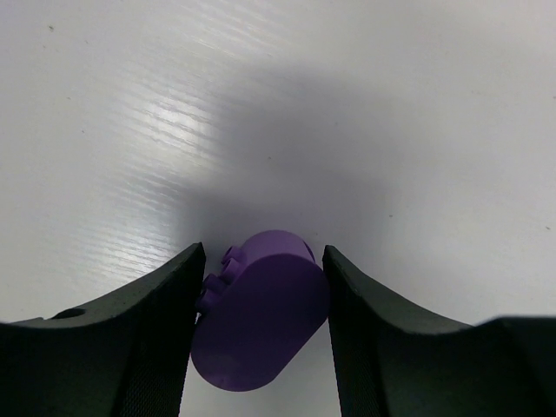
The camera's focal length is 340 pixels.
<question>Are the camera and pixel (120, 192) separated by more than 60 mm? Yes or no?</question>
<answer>yes</answer>
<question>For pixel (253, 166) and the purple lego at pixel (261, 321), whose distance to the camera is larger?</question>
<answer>pixel (253, 166)</answer>
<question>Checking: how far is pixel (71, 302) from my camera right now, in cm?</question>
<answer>roughly 15.3 cm</answer>
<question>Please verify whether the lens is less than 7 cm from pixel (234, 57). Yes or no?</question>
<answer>no</answer>
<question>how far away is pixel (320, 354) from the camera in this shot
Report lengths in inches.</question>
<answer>roughly 6.7 in</answer>
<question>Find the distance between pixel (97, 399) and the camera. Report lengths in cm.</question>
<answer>roughly 6.6 cm</answer>
